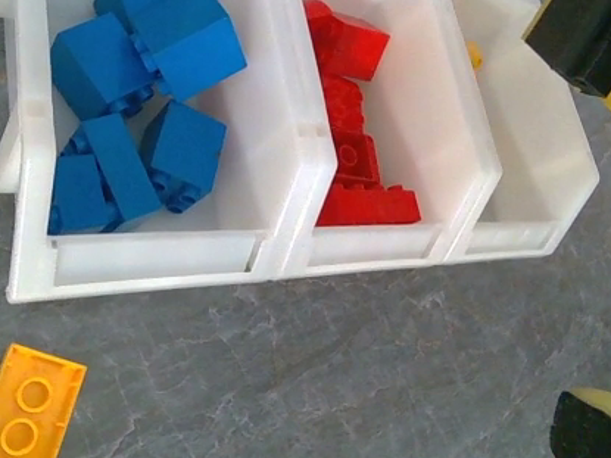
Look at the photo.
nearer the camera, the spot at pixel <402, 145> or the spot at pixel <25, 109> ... spot at pixel <25, 109>
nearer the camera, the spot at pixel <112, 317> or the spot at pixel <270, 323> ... spot at pixel <112, 317>
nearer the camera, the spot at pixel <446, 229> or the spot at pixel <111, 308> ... spot at pixel <111, 308>
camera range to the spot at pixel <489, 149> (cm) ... 32.9
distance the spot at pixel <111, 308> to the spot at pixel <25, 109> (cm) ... 10.9
